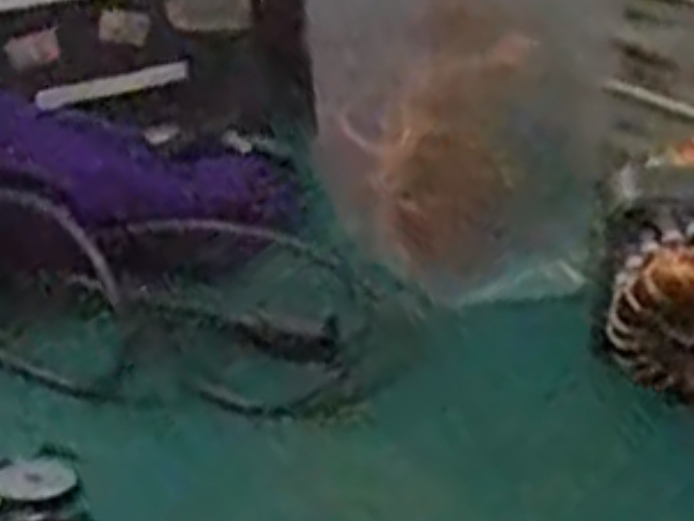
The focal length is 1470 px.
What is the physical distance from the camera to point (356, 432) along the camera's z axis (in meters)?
0.569

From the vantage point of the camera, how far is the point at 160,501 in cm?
51.9

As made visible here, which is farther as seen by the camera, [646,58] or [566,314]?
[646,58]

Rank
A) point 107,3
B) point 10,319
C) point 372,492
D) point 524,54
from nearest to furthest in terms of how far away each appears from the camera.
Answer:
point 372,492
point 10,319
point 524,54
point 107,3

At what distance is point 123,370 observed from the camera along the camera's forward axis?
1.943 ft

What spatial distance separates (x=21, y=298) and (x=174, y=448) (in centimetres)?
10.5

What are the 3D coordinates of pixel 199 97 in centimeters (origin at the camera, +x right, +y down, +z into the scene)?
(-8.0, -8.9, 79.9)

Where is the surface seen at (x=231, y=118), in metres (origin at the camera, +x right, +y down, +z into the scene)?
(-0.063, -0.078, 0.802)

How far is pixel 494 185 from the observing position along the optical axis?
72.2cm

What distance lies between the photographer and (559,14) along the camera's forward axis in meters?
0.832

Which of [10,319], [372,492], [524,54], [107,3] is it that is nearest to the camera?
[372,492]

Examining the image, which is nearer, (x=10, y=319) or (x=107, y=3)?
(x=10, y=319)

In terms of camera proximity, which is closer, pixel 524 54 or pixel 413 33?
pixel 524 54

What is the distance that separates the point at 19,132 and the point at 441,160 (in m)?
0.214

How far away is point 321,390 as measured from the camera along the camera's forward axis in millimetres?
588

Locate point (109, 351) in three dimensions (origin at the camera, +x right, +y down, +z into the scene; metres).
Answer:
(-0.097, 0.037, 0.597)

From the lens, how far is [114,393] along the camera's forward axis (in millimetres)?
588

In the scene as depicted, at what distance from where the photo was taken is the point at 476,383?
597mm

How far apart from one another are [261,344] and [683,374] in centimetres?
16.7

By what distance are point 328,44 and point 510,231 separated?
0.145 m

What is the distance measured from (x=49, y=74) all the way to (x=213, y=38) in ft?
0.319

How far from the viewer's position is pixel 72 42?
76.9 cm

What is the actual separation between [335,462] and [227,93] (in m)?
0.301
